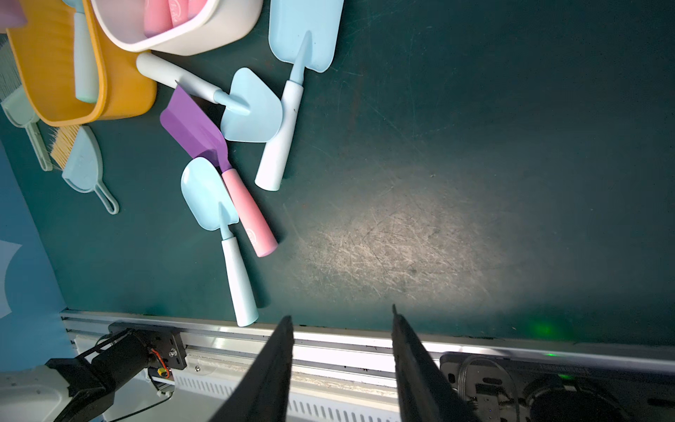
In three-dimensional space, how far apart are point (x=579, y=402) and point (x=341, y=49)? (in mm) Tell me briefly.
The direct distance between point (x=579, y=402) and point (x=341, y=49) works out to 345 mm.
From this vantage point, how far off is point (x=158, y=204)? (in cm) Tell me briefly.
Along the camera's viewing axis, point (x=158, y=204) is 35.2 cm out.
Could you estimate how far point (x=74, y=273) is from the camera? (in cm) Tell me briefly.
From where the picture was taken, point (x=74, y=273) is about 48.9 cm away.
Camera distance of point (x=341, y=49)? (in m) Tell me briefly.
Measured from the camera, point (x=341, y=49) is 0.217 m away.
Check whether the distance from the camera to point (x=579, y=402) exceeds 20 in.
No.
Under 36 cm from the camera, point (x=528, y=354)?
Yes.
